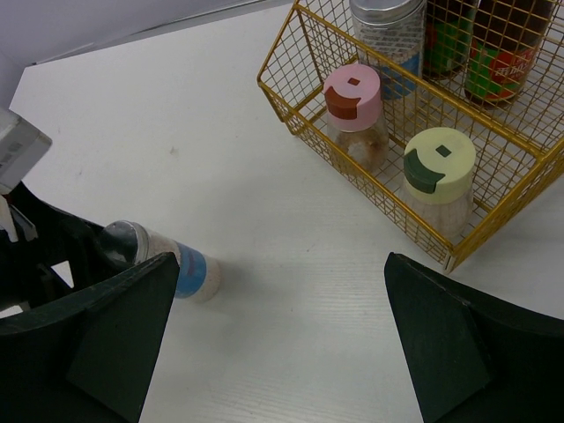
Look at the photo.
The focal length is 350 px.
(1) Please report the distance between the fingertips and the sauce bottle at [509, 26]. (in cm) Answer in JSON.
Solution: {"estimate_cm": 26.0}
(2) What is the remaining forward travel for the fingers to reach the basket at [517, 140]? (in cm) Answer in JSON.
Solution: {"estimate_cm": 9.7}
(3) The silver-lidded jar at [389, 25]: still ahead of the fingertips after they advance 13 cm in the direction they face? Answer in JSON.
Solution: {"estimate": true}
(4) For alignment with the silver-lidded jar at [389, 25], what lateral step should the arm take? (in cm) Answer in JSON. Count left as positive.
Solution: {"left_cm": -8.2}
